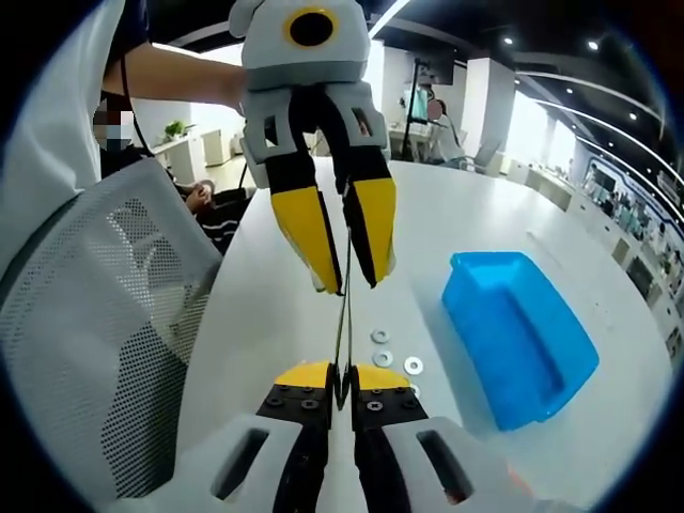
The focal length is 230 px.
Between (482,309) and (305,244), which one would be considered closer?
(305,244)

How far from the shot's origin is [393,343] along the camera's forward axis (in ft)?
0.583

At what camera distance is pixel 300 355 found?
16.4 cm

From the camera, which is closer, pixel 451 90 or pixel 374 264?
pixel 374 264

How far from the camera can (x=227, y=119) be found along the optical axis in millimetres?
3197

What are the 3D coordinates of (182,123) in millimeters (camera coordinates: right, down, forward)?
(-2486, -2130, 2314)

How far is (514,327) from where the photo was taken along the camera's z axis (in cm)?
18.4

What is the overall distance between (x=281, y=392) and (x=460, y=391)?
0.142 m

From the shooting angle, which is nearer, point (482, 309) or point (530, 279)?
point (482, 309)

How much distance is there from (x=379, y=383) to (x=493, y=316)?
0.110m

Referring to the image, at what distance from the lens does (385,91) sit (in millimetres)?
3101

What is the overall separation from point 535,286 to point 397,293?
0.544 ft

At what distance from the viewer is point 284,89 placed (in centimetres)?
10.3

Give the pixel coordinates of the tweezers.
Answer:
[343,321]

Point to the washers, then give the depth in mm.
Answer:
[383, 359], 166 mm

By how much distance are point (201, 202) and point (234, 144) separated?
395.1 cm

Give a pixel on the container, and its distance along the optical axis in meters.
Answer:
[524,331], 0.178 meters

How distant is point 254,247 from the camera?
0.273m

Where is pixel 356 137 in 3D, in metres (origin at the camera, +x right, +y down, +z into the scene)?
(0.006, -0.064, 0.103)

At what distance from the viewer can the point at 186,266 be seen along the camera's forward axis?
0.695ft
